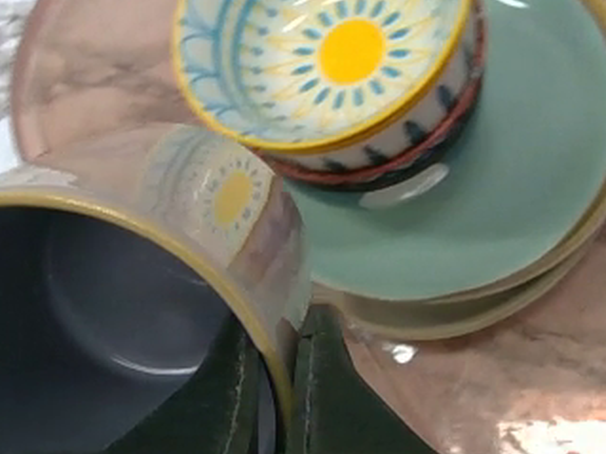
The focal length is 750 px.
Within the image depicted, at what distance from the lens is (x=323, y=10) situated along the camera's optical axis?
1.074 ft

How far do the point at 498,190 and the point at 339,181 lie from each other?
97 mm

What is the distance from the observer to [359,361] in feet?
1.380

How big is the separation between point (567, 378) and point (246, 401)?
33.1 cm

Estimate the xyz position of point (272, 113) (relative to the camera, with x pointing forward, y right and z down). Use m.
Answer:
(0.316, -0.013, -0.048)

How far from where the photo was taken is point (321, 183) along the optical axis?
12.25 inches

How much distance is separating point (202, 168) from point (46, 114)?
0.218 metres

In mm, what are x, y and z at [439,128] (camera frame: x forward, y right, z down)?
(291, 54, -39)

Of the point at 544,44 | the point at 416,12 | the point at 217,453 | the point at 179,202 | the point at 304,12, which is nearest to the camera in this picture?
the point at 217,453

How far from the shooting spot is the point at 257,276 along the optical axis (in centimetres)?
12.6

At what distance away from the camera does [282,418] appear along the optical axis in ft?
0.318

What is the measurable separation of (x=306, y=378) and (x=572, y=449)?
31.8 cm

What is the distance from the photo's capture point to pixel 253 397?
0.097 meters

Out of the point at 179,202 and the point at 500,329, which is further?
the point at 500,329

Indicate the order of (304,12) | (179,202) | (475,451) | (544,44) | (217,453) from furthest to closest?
1. (475,451)
2. (544,44)
3. (304,12)
4. (179,202)
5. (217,453)

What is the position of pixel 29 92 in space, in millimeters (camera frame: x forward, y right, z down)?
(344, -125, -62)

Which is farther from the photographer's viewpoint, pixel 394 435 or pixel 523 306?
pixel 523 306

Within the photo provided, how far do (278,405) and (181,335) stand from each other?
83 millimetres

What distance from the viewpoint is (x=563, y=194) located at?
0.342 m

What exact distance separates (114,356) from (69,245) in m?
0.029

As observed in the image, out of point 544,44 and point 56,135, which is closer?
point 56,135

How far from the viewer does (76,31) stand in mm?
372

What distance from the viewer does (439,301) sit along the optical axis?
35.0 cm
